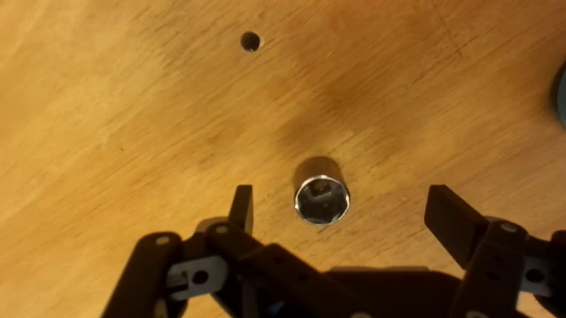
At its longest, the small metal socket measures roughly 3.6 centimeters.
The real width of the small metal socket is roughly 2.5 centimeters.
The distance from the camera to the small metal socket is 16.1 centimeters.
